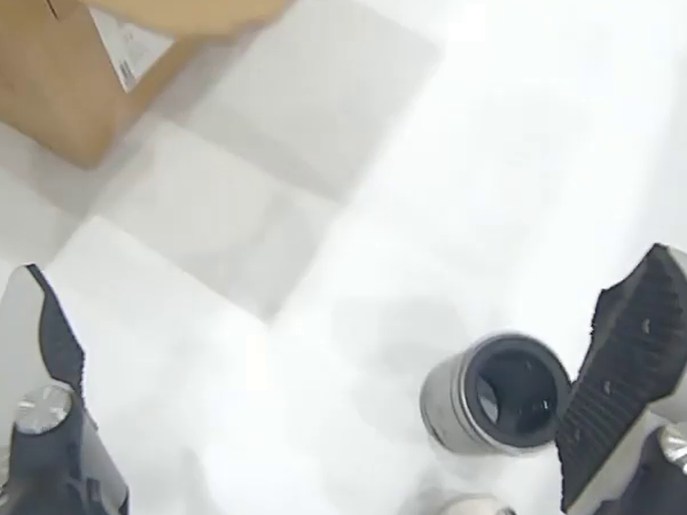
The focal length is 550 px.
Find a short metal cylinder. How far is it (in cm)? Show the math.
Location: (491, 398)
Edge pixels: (493, 336), (496, 452)
Size in the image = √((496 − 493)² + (452 − 336)²) = 116 px
Actual size ≈ 4.9 cm
Distance = focal length × actual size ÷ size in the image = 550 × 4.9 ÷ 116 = 23.2 cm
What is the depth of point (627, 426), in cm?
7.7
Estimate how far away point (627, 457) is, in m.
0.074
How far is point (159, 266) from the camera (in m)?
0.308
